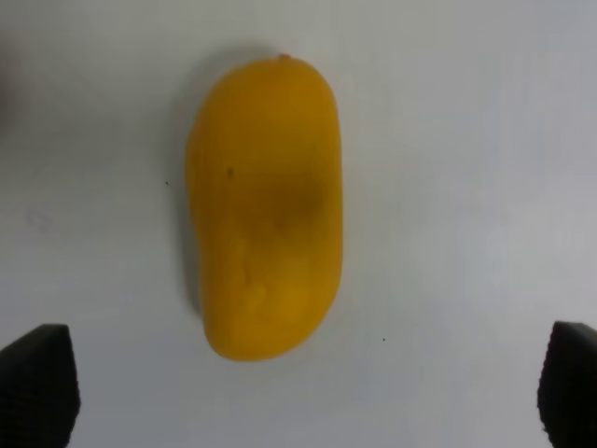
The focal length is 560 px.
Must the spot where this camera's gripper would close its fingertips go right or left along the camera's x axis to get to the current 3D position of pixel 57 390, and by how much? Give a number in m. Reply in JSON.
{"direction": "left", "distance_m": 0.051}

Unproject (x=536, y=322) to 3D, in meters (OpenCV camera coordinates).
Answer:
(0.104, 0.041, 0.246)

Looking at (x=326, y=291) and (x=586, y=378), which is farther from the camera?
(x=326, y=291)

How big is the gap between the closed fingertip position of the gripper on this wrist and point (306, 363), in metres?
0.131

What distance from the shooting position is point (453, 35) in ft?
0.740

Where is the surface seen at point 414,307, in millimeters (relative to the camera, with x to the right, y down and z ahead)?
(51, 35, 244)

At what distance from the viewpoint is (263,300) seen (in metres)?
0.198

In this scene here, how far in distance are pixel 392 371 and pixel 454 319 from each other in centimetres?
3.6

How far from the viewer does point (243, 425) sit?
0.823ft

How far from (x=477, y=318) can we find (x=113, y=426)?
0.543ft

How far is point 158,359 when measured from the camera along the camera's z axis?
0.244m

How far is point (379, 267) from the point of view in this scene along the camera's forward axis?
24.1cm

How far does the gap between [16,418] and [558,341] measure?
102 millimetres

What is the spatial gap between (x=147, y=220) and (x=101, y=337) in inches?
2.15

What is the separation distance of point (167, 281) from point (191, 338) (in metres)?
0.027

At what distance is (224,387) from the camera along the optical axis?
0.248 metres

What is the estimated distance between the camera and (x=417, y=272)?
0.792ft

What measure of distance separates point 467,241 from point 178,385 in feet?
0.457

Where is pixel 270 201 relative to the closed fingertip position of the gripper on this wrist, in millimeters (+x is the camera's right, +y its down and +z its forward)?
(-14, -40, 72)

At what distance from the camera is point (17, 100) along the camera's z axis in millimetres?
225

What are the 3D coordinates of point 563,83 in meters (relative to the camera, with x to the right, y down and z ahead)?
(0.108, -0.058, 0.229)

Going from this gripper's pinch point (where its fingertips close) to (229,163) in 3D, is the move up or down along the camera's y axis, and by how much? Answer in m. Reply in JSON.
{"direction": "up", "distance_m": 0.052}

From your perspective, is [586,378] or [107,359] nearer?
[586,378]

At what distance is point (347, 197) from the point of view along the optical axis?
9.26 inches
